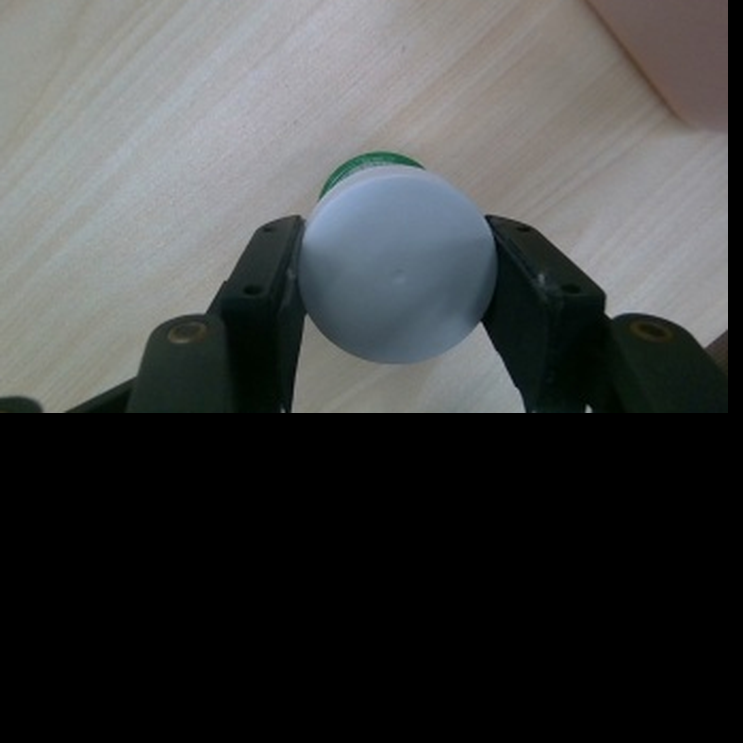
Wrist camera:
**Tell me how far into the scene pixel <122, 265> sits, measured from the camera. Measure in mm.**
160

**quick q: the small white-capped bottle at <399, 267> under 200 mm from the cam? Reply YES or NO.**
YES

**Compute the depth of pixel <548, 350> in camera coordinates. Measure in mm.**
73

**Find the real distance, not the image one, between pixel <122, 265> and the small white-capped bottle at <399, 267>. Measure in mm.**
117

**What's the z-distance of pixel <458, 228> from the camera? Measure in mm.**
89

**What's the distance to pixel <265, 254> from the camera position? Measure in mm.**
86

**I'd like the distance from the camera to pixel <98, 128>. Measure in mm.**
154

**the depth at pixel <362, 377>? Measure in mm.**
170

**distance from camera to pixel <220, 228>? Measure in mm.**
161

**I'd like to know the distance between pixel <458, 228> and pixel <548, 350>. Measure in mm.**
27

